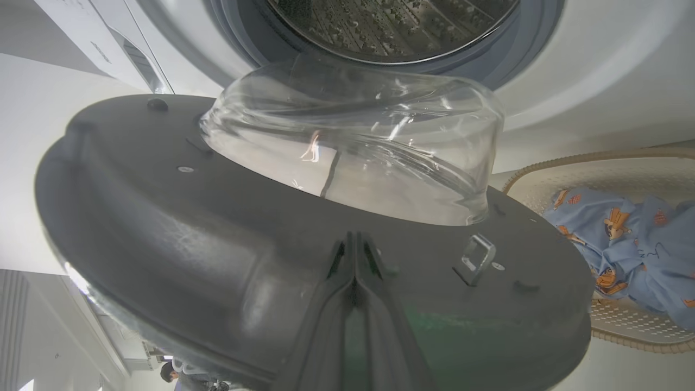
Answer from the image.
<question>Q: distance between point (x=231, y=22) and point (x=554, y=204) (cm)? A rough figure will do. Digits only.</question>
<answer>53</answer>
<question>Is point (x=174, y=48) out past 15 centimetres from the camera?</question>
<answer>yes</answer>
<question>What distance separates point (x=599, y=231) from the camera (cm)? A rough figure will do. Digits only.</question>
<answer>36</answer>
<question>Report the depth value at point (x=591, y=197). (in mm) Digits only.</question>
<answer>387</answer>
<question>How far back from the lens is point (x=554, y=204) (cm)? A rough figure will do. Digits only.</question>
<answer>44</answer>
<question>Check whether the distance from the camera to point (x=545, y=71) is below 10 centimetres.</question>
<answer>no</answer>
